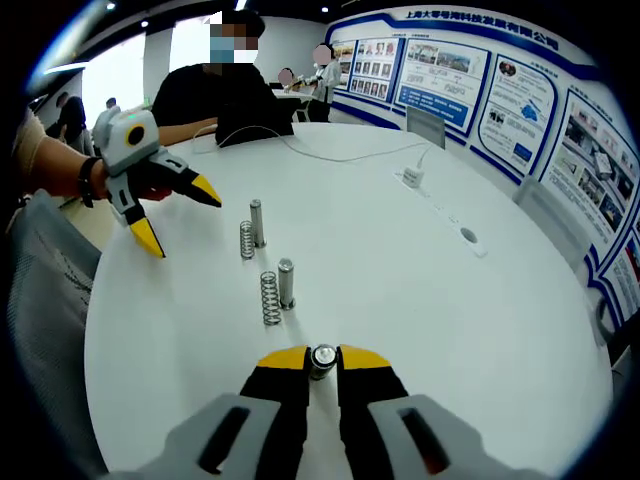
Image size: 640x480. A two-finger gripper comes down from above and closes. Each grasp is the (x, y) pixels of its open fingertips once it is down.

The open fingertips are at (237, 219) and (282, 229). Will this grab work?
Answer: Yes

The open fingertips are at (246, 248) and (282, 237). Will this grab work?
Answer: No

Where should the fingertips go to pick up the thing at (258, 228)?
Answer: [[238, 226], [272, 218]]

